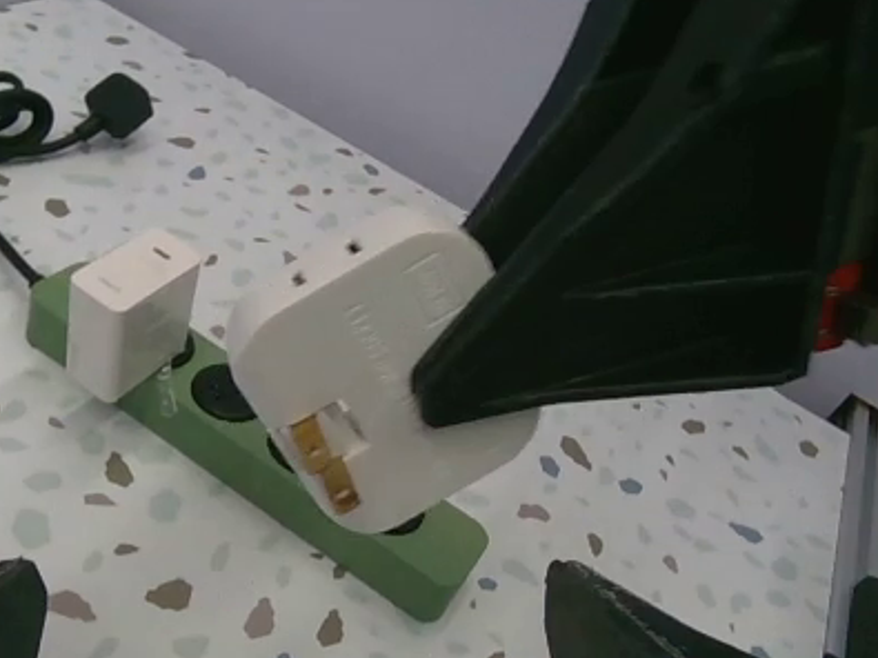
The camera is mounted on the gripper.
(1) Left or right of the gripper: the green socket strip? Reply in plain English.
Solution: With respect to the fingers, the green socket strip is located on the right.
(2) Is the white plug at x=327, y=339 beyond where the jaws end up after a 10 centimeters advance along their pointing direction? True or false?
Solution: False
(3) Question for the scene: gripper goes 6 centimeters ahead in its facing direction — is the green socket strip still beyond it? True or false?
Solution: True
